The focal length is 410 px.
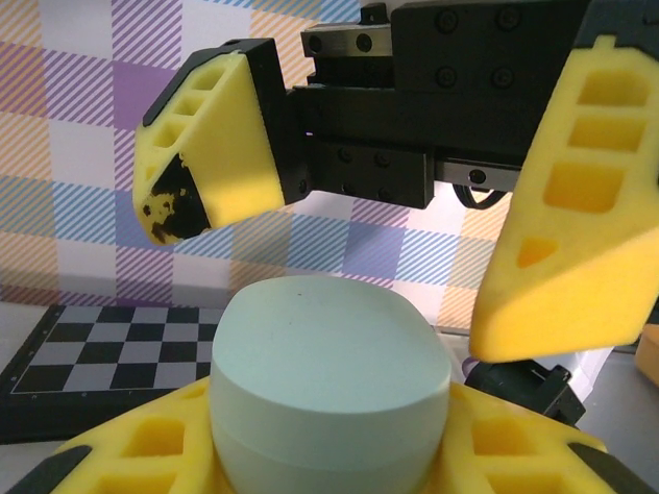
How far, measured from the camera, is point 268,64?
0.135 meters

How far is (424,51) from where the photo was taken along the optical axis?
0.118 m

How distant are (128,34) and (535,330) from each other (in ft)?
2.024

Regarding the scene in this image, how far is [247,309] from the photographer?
3.15 inches

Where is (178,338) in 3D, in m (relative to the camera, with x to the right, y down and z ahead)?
(-0.178, 0.108, 0.479)

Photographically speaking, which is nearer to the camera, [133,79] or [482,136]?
[482,136]

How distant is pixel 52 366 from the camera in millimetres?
400

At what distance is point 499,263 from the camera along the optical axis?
0.068 meters

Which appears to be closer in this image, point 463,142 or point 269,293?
point 269,293

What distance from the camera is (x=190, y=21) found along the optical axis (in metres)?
0.524

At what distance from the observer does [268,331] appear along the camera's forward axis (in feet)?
0.237

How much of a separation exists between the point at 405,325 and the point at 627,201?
4.2 centimetres

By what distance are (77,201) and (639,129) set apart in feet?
2.211

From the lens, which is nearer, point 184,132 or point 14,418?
point 184,132

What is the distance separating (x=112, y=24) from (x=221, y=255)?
0.341 m

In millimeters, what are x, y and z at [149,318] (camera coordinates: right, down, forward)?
(-225, 89, 507)

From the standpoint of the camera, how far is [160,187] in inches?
4.30

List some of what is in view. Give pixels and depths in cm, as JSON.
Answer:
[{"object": "case", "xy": [330, 371], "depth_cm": 6.2}]
